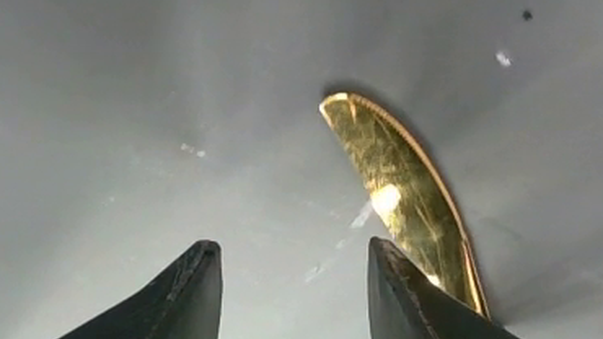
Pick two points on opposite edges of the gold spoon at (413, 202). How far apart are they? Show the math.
Real size ~ 2.0 cm
Edge pixels: (383, 221), (444, 184)
Size in the image = sqrt((444 - 383)**2 + (221 - 184)**2) = 71 px
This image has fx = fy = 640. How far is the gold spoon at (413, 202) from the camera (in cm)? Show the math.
Distance = focal length * real size / size in the image = 640 * 2.0 / 71 = 18.0 cm
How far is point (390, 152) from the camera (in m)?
0.153
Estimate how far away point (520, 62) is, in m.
0.133
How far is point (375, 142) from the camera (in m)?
0.151
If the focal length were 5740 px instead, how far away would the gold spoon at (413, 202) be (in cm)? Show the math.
Distance = focal length * real size / size in the image = 5740 * 2.0 / 71 = 161.7 cm
